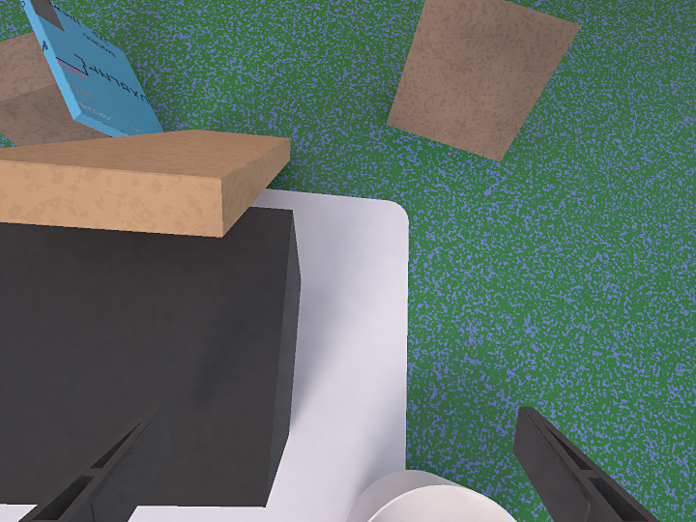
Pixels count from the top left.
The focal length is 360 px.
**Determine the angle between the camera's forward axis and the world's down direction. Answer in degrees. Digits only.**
17

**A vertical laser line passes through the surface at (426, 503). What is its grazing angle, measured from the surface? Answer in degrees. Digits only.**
90

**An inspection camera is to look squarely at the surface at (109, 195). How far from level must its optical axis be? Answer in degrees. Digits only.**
52

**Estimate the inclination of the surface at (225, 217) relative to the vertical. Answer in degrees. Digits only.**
1

